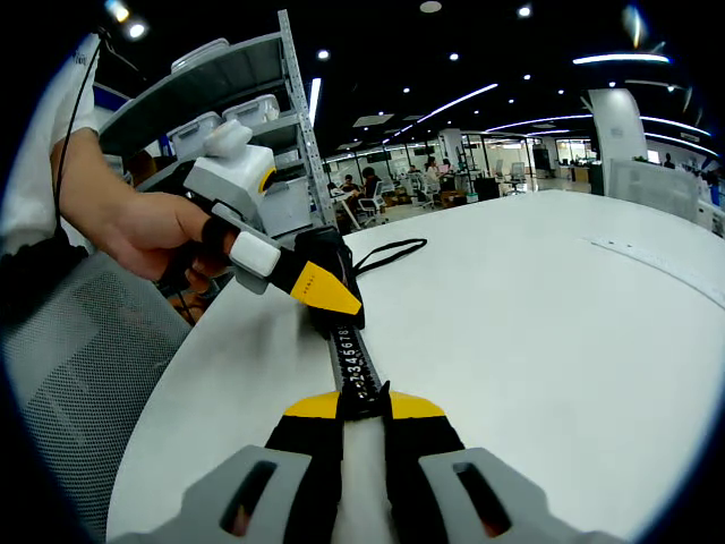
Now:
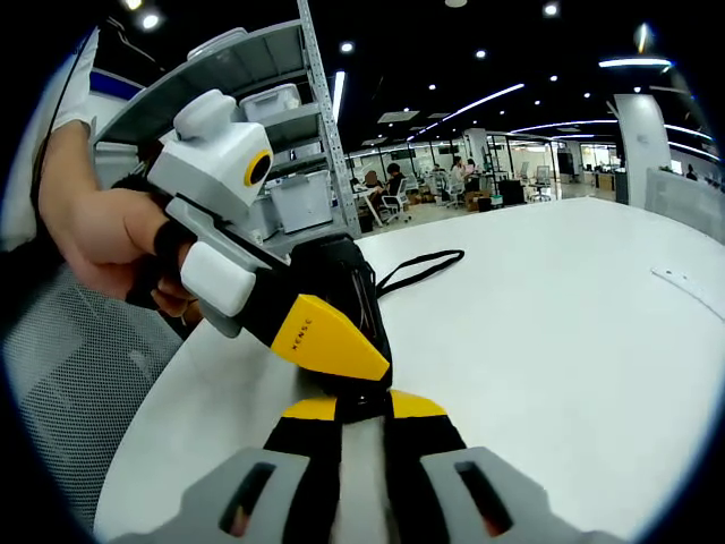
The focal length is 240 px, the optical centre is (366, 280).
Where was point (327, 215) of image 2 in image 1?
[307, 220]
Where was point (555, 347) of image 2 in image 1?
[488, 295]
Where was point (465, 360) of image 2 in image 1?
[418, 307]
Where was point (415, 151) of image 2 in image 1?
[390, 153]
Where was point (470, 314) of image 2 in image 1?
[425, 280]
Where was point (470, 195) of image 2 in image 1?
[446, 194]
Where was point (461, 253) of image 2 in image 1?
[423, 241]
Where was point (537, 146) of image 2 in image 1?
[513, 144]
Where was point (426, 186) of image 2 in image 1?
[402, 188]
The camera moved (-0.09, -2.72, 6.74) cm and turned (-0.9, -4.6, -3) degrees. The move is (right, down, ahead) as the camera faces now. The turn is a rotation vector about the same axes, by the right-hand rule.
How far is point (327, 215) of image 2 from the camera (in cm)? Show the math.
Match in image 1: (307, 220)
Lens distortion: small
Without the rotation = (307, 220) rotated by (0.9, 4.6, 3) degrees = (330, 214)
Disparity in x = 330 - 327 = 3 px, too small to triangulate
Depth by eye ≈ 113.9 cm
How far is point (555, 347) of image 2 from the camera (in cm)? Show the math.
Match in image 1: (488, 295)
Lens distortion: too large to triangulate
Depth by eye ≈ 11.6 cm
